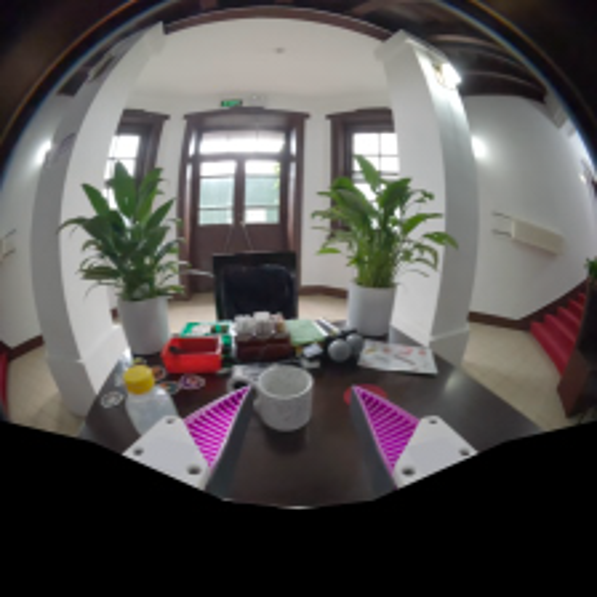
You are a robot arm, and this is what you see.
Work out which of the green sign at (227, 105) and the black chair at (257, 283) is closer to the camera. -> The black chair.
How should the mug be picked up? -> Gently, by its handle or rim
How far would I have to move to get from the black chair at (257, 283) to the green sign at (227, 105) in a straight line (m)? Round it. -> 3.2 meters.
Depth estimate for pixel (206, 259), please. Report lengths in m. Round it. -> 3.5 meters.
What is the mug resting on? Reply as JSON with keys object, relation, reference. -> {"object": "mug", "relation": "on", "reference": "dark table"}
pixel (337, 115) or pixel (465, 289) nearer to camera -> Pixel (465, 289).
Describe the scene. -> A dark table holds a mug, a bottle, a red box, papers and other small items, with two potted plants toward the back. Behind it are a black chair, a dark wooden double door and white walls. Red-covered stairs are visible at the side.
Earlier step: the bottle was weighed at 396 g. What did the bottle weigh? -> The bottle weighed 396 g.
